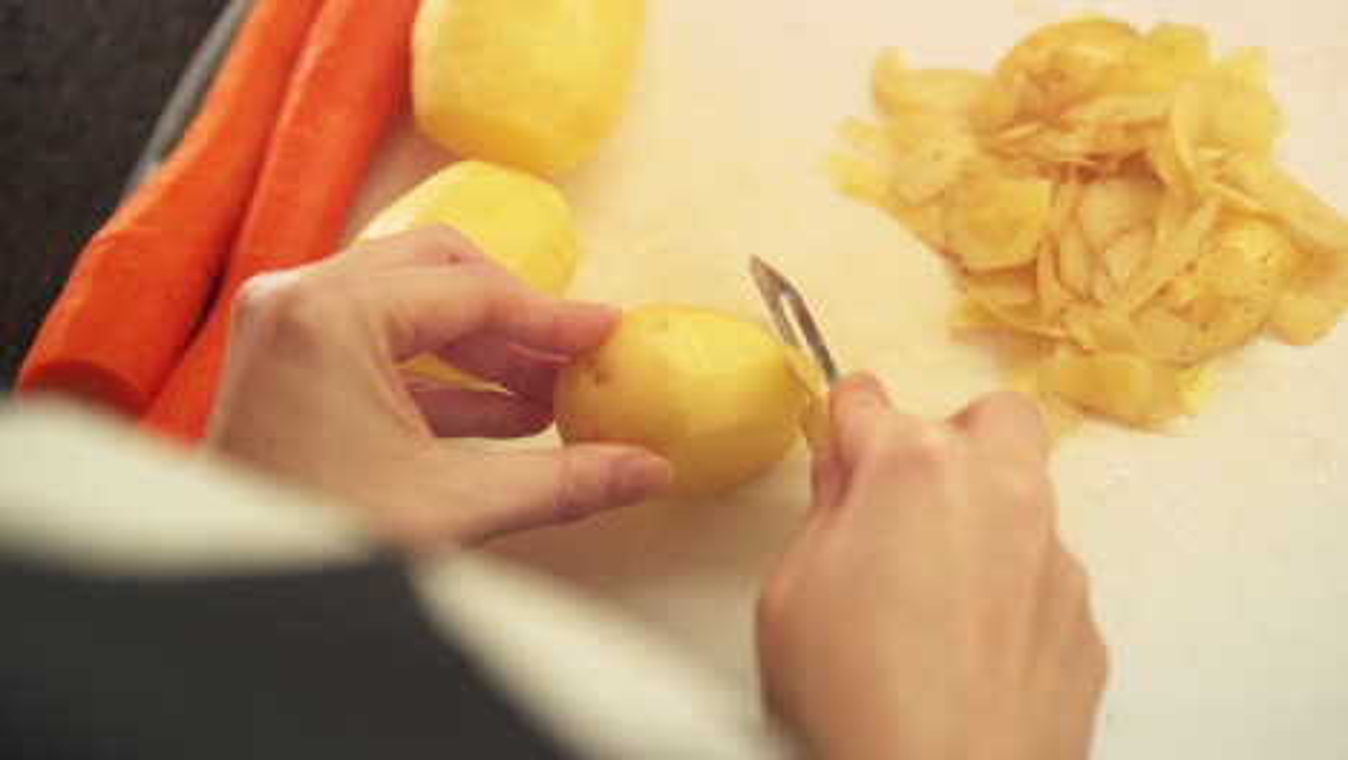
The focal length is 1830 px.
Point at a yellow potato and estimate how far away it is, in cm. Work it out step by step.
Location: (686, 395)
Opposite edges: (560, 378), (805, 410)
Apparent span = √((805 - 560)² + (410 - 378)²) = 247 px
Actual span ≈ 6.6 cm
Depth = focal length · actual span / apparent span = 1830 · 6.6 / 247 = 48.9 cm
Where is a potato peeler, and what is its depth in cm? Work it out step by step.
Location: (802, 349)
Opposite edges: (756, 257), (828, 439)
Apparent span = √((828 - 756)² + (439 - 257)²) = 196 px
Actual span ≈ 5.6 cm
Depth = focal length · actual span / apparent span = 1830 · 5.6 / 196 = 52.3 cm
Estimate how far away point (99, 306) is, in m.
0.549
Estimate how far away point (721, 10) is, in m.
0.635
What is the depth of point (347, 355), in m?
0.430
